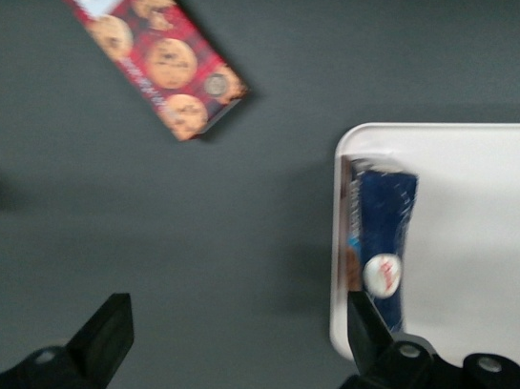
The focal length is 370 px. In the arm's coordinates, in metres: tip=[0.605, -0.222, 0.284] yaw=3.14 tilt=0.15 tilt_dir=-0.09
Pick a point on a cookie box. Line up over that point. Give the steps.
Cookie box: at (168, 60)
Spot straight below the gripper: (283, 191)
Offset right in the image: about -0.107 m
Offset up in the image: about 0.132 m
Image right, in the arm's axes = (cos(yaw), sin(yaw)) = (cos(3.14), sin(3.14)) = (-1.000, 0.002)
Image up, in the arm's axes = (-sin(yaw), cos(yaw)) = (-0.002, -1.000)
Move = offset right * image right + offset up * image up = -0.107 * (-1.000, 0.002) + 0.132 * (-0.002, -1.000) = (0.107, -0.132) m
Goal = tip + move = (0.605, -0.222) + (0.107, -0.132) = (0.712, -0.354) m
Length of the move = sqrt(0.107^2 + (-0.132)^2) = 0.170 m
Already lined up (within 0.02 m)? 0.170 >= 0.02, so no
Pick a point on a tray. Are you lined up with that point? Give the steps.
Tray: at (490, 227)
Spot straight below the gripper: (283, 191)
Offset right in the image: about 0.207 m
Offset up in the image: about -0.033 m
Image right, in the arm's axes = (cos(yaw), sin(yaw)) = (cos(3.14), sin(3.14)) = (-1.000, 0.002)
Image up, in the arm's axes = (-sin(yaw), cos(yaw)) = (-0.002, -1.000)
Move = offset right * image right + offset up * image up = 0.207 * (-1.000, 0.002) + (-0.033) * (-0.002, -1.000) = (-0.207, 0.033) m
Goal = tip + move = (0.605, -0.222) + (-0.207, 0.033) = (0.398, -0.189) m
Length of the move = sqrt((-0.207)^2 + 0.033^2) = 0.210 m
Lined up (within 0.02 m)? 0.210 >= 0.02, so no
